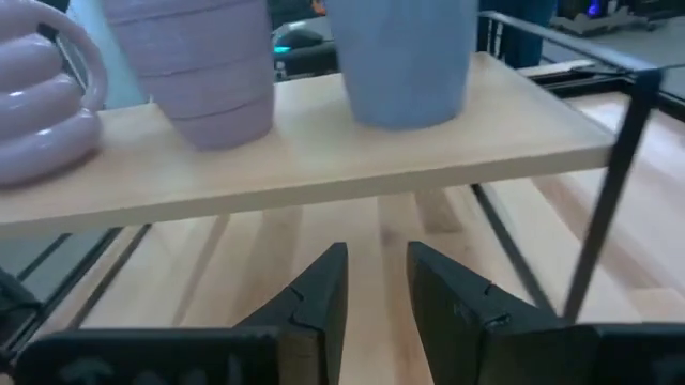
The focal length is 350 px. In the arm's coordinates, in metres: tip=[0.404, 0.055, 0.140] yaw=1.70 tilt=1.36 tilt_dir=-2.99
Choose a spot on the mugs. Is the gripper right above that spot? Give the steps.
Mugs: at (39, 107)
Going straight down, the gripper lands: below the image
Error right in the image ≈ -0.197 m
Error up in the image ≈ 0.126 m
Image right, in the arm's axes = (cos(yaw), sin(yaw)) = (cos(1.70), sin(1.70)) = (-0.129, 0.992)
Image up, in the arm's axes = (-sin(yaw), cos(yaw)) = (-0.992, -0.129)
Move = error right × image right + error up × image up = -0.197 × (-0.129, 0.992) + 0.126 × (-0.992, -0.129) = (-0.100, -0.212) m
Target = tip + move = (0.404, 0.055) + (-0.100, -0.212) = (0.304, -0.157) m
Distance to move = √((-0.100)² + (-0.212)²) = 0.234 m
Lined up (within 0.02 m)? 0.234 ≥ 0.02, so no
